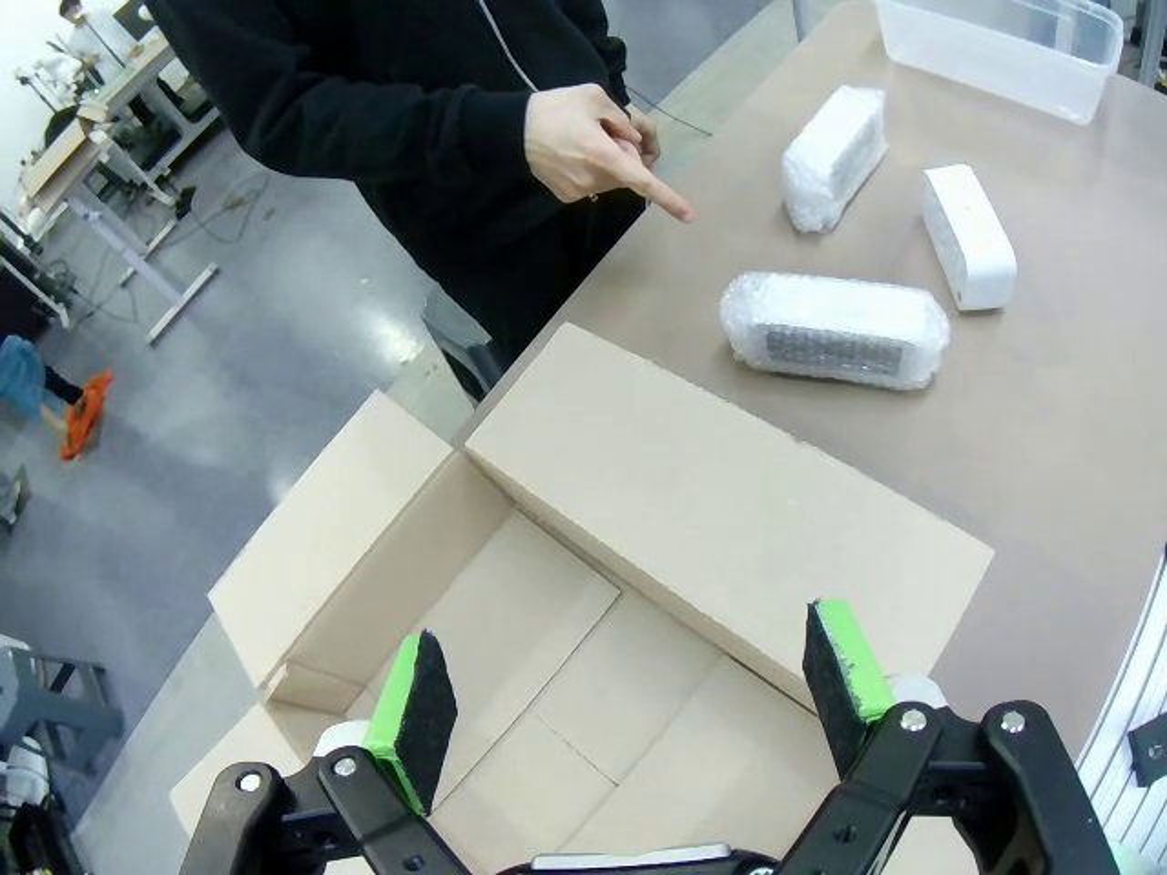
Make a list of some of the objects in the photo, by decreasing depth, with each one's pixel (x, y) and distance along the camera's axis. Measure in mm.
white desk: [141, 73]; 2742 mm
orange shoe: [84, 416]; 2439 mm
white desk: [61, 174]; 1753 mm
gray stool: [469, 350]; 1332 mm
bubble wrapped package: [845, 141]; 550 mm
clear plastic bin: [1056, 57]; 497 mm
open cardboard box: [617, 573]; 475 mm
white rectangular box: [976, 256]; 456 mm
bubble wrapped package: [883, 336]; 448 mm
white desk: [1042, 423]; 447 mm

